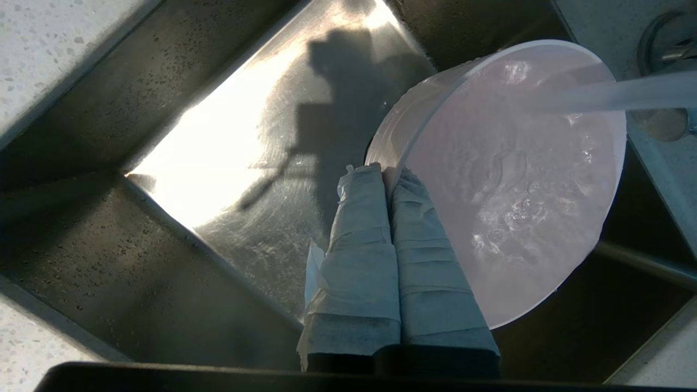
The spot at pixel (633,161) appears at a camera distance of 31.9 cm.
The z-distance from the camera to the spot at pixel (165,96) is 34.4 cm.
Subtracting the depth of the spot at pixel (676,169) from that of the spot at pixel (399,19) gives 12.9 cm.
distance from the spot at pixel (633,161) to the spot at pixel (165,96) is roughly 44.9 cm
The camera sees the spot at pixel (237,348) at a depth of 36.2 cm.
Comparing the spot at pixel (607,337) and the spot at pixel (158,287), the smaller distance from the camera belongs to the spot at pixel (158,287).
